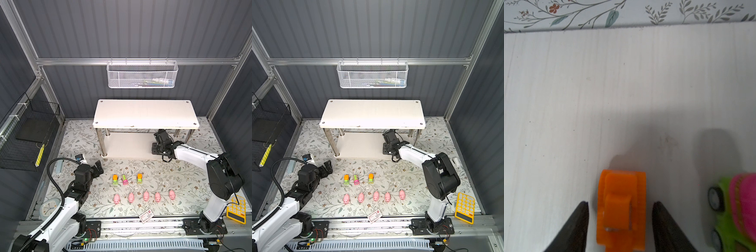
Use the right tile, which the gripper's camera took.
How much distance separates the camera from the small orange car at (622, 213)?
7 cm
